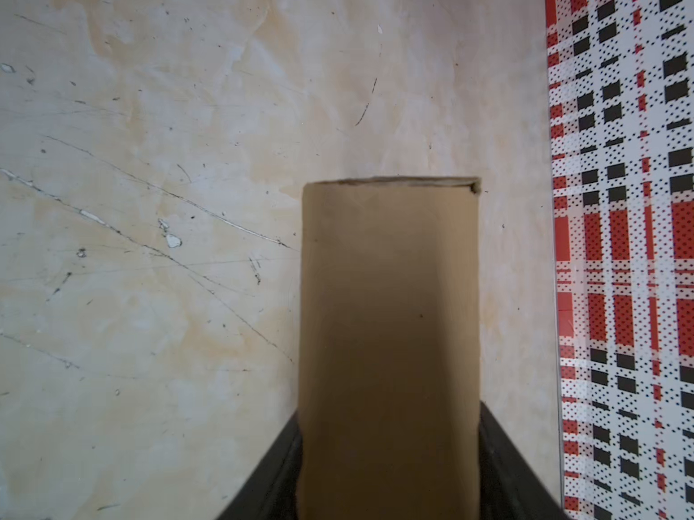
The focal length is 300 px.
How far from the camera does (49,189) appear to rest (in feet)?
0.498

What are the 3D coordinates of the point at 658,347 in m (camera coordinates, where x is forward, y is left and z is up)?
(0.355, -0.416, -0.111)

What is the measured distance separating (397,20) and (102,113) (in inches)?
9.19

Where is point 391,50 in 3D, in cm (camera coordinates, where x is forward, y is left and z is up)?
(25.6, -4.0, 17.1)

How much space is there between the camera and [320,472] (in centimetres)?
8.3

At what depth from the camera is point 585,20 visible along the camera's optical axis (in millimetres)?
409

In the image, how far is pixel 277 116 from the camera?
0.204 m

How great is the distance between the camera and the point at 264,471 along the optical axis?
73 mm

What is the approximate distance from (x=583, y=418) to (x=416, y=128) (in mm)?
492

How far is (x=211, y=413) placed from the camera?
182 mm

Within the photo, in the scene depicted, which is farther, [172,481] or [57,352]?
[172,481]

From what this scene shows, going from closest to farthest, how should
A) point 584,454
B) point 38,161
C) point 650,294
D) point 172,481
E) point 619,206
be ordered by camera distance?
point 38,161, point 172,481, point 650,294, point 619,206, point 584,454

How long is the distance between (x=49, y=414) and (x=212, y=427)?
0.067m

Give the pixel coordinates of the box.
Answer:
[391, 294]

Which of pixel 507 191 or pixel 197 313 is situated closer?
pixel 197 313

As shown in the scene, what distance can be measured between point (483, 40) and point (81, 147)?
0.382 metres

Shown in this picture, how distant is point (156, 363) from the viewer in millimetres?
170

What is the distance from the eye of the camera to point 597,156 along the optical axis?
1.339 feet
